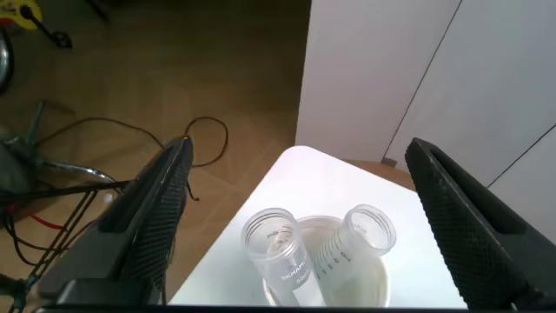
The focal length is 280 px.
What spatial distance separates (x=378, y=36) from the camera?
867 millimetres

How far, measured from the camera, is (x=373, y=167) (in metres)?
1.26

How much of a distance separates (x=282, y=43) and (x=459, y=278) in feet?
7.04

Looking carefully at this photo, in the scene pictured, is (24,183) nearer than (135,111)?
Yes

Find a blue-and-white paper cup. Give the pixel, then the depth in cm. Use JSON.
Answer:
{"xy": [370, 283], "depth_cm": 17.1}

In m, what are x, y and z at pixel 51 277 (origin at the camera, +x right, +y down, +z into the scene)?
(-0.049, 0.027, 0.061)

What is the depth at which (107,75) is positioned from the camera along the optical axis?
176.6 centimetres

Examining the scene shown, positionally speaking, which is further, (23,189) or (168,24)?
(168,24)

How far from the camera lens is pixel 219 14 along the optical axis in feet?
7.67

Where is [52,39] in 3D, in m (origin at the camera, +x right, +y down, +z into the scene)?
(-1.488, -0.782, 1.877)

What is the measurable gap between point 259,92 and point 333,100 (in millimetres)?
700

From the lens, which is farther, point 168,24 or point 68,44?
point 168,24

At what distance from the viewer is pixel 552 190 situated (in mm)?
878

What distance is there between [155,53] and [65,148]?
0.91 metres

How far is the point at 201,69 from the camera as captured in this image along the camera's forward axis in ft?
5.97

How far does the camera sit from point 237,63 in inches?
73.93

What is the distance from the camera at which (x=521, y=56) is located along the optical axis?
77.5 cm

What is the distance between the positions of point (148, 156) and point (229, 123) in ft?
1.43
